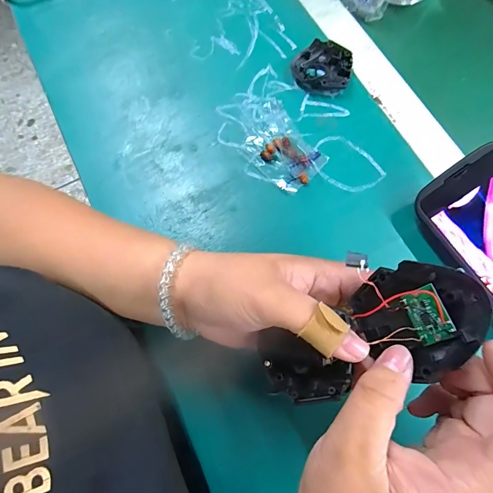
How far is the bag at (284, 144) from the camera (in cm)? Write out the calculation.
Edge pixels: (240, 104), (307, 184)
Actual size: about 10.3 cm
Size in the image = sqrt((307 - 240)^2 + (184 - 104)^2) = 104 px
Focal length: about 340 px
Depth = focal length * actual size / size in the image = 340 * 10.3 / 104 = 33.7 cm
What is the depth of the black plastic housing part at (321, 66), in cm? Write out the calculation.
Edge pixels: (290, 65), (352, 65)
Actual size: about 6.4 cm
Size in the image = 352 - 290 = 62 px
Depth = focal length * actual size / size in the image = 340 * 6.4 / 62 = 35.1 cm
